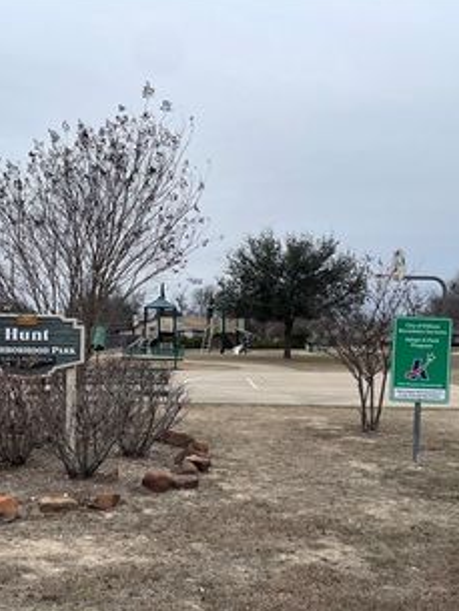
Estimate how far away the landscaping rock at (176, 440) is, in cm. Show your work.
Edges: (160, 436), (192, 442)
True span ~ 37.9 cm
Span in the image = sqrt((192 - 160)**2 + (442 - 436)**2) = 33 px
Focal length ~ 780 px
Depth = focal length * true span / span in the image = 780 * 37.9 / 33 = 895.8 cm
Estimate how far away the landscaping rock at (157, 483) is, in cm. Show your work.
Edges: (141, 481), (174, 481)
True span ~ 27.9 cm
Span in the image = 174 - 141 = 33 px
Depth = focal length * true span / span in the image = 780 * 27.9 / 33 = 659.5 cm
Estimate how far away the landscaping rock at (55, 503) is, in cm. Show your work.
Edges: (37, 506), (78, 503)
True span ~ 30.9 cm
Span in the image = sqrt((78 - 37)**2 + (506 - 503)**2) = 41 px
Depth = focal length * true span / span in the image = 780 * 30.9 / 41 = 587.9 cm
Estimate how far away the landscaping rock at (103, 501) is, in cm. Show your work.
Edges: (85, 503), (121, 500)
True span ~ 27.3 cm
Span in the image = sqrt((121 - 85)**2 + (503 - 500)**2) = 36 px
Depth = focal length * true span / span in the image = 780 * 27.3 / 36 = 591.5 cm
